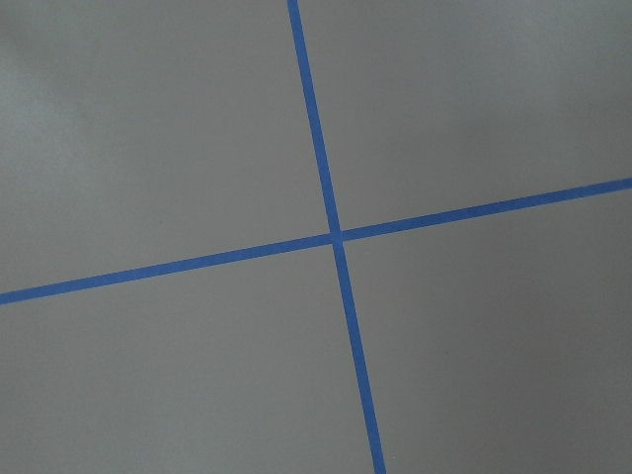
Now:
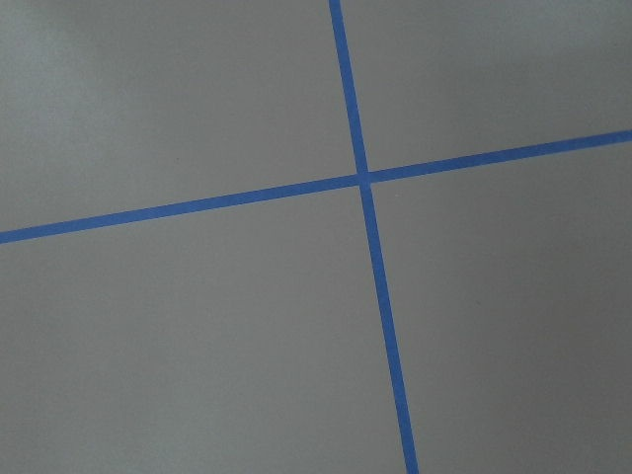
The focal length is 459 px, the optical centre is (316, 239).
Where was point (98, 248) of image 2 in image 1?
[85, 308]
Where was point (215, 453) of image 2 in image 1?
out of view
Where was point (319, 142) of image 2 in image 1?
[293, 204]
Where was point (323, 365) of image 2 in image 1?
[301, 417]
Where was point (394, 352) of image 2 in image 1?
[369, 402]
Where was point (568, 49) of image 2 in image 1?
[526, 111]
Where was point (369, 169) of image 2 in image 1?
[341, 228]
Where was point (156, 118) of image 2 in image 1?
[139, 183]
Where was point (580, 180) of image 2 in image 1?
[540, 234]
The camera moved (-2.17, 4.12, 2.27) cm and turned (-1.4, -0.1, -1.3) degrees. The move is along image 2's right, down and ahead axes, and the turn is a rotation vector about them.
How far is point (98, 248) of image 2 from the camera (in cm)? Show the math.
Same point in image 1: (85, 308)
Lens distortion: small
Corrected for the turn = (85, 308) rotated by (1.4, 0.1, 1.3) degrees = (85, 291)
Shift in y = 291 - 248 = 43 px
Pixels from centre = 291 - 239 = 52 px
Depth = (focal length * move down - pixels from centre * move ahead) / shift = (459 * 4.12 - 52 * 2.27) / 43 = (1891.08 - 118.04) / 43 = 1773.04 / 43 = 41.2 cm
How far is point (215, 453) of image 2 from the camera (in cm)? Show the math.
Same point in image 1: out of view, so can't triangulate
Depth by eye ~ 39.5 cm
